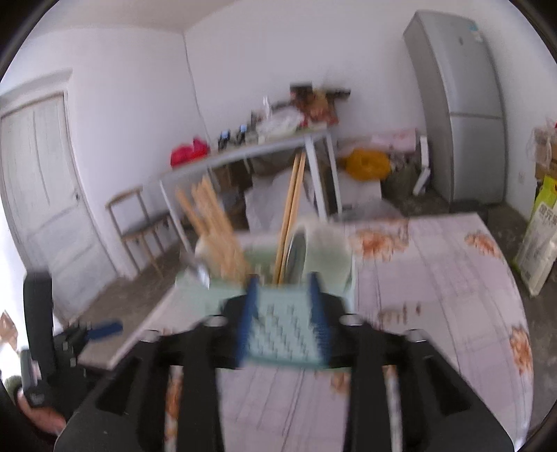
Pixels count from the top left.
1. Can you tell me whether point (229,124) or point (127,165) is closer to the camera?
A: point (127,165)
B: point (229,124)
A
2. If you stretched a string from point (402,100) straight to point (260,227), how long would it be?
A: 58 centimeters
B: 313 centimeters
C: 101 centimeters
D: 178 centimeters
D
3. quick check: point (337,396) or point (463,204) closer to cam?
A: point (337,396)
B: point (463,204)
A
4. How far back from the lens is point (260,227)?
A: 33 centimeters
B: 160 centimeters
C: 15 centimeters
D: 73 centimeters
B
5. Measure how far point (142,81) and point (127,165) are from each other.
A: 54 centimeters
B: 29 centimeters
C: 100 centimeters
C
6. In this picture, how far from the camera is point (402,100)?
A: 1015 centimeters
B: 542 centimeters
C: 155 centimeters
D: 290 centimeters
C
7. Work out how far point (142,81) is from the camera's viewpoint.
A: 81 centimeters
B: 150 centimeters
B
